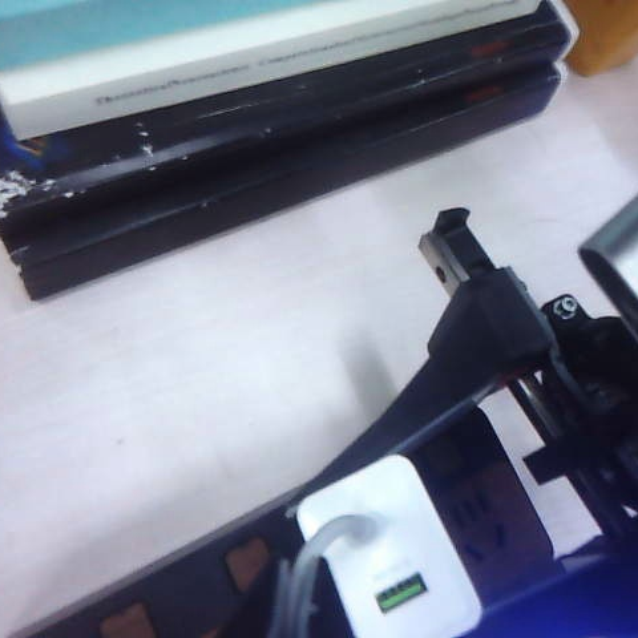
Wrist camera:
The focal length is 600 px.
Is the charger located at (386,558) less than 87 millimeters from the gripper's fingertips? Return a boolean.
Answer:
True
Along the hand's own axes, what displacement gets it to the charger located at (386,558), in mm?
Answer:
right: 16 / down: 43 / forward: 36
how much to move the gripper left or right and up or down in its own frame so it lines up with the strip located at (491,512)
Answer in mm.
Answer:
right: 62 / down: 103
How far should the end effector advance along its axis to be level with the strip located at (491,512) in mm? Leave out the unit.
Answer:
108
